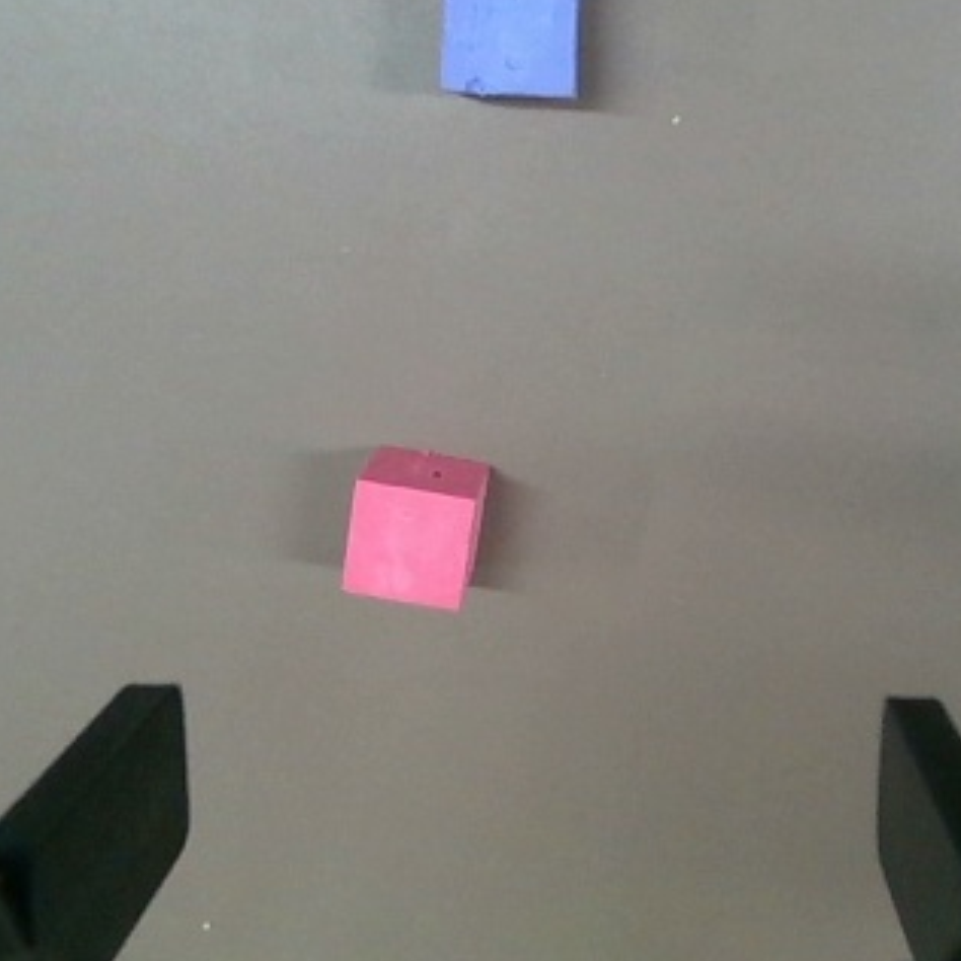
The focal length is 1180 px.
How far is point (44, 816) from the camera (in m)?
0.117
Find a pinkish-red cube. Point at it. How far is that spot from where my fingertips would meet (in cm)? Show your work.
Where the fingertips would meet: pixel (534, 762), depth ≈ 16.4 cm
Pinkish-red cube: pixel (412, 527), depth ≈ 57.9 cm
Forward = object depth − fingertip depth = 57.9 − 16.4 = 41.5 cm
Right of the fingertips ≈ -8.6 cm
Down from the fingertips ≈ 4.1 cm
Distance = √(forward² + right² + down²) = √(41.5² + (-8.6)² + 4.1²) = 42.6 cm
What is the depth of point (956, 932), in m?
0.118
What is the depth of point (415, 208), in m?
0.609
